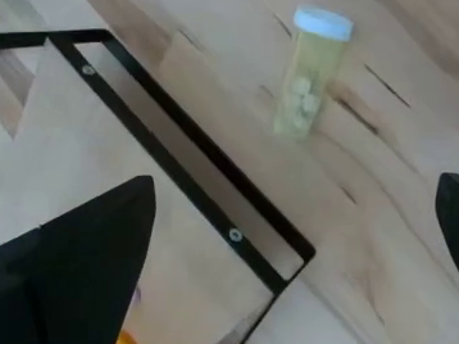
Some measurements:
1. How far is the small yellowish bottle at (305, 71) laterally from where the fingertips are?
Right: 1.5 centimeters
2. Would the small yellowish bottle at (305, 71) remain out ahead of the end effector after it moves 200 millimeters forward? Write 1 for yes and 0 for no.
0
